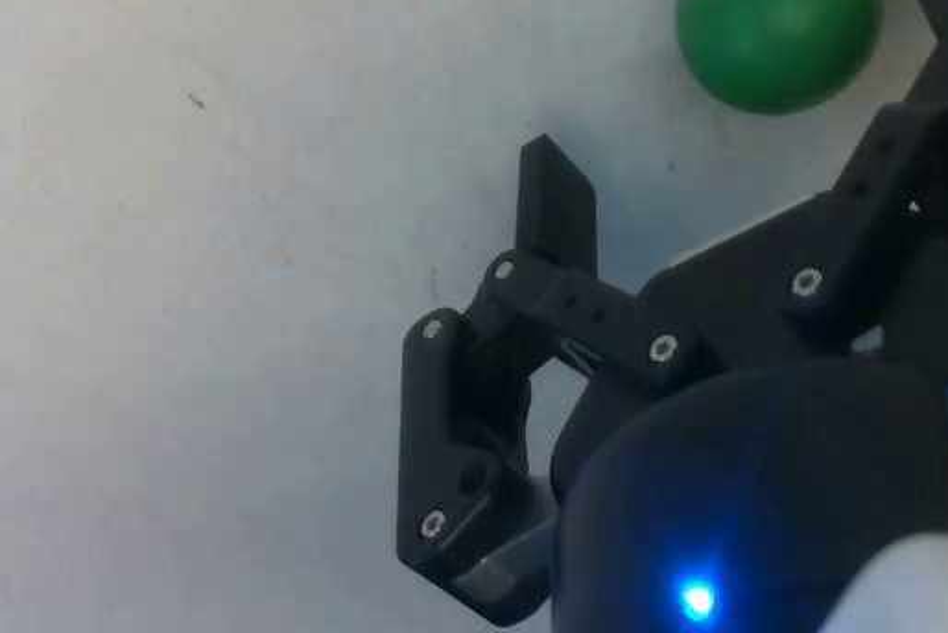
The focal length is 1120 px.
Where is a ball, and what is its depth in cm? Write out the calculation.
Pixel: (775, 13)
Endpoints: (675, 12), (880, 12)
Span in the image = 880 − 675 = 205 px
Actual span ≈ 4.2 cm
Distance = focal length × actual span ÷ span in the image = 1120 × 4.2 ÷ 205 = 22.9 cm
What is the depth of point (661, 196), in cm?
30.3
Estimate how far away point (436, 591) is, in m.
0.43
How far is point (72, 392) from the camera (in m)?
0.36
